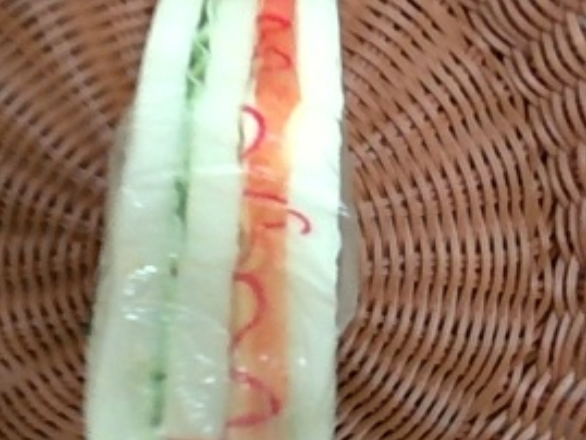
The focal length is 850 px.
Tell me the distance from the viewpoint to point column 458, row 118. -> Its depth is about 26.4 centimetres.
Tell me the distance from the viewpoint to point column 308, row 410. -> Its depth is about 16.8 centimetres.
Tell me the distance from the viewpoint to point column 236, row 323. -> Its depth is about 17.1 centimetres.
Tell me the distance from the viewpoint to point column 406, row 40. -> Its depth is about 25.8 centimetres.
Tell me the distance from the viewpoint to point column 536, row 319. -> Its depth is about 27.9 centimetres.
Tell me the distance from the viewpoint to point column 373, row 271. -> Its depth is about 27.6 centimetres.
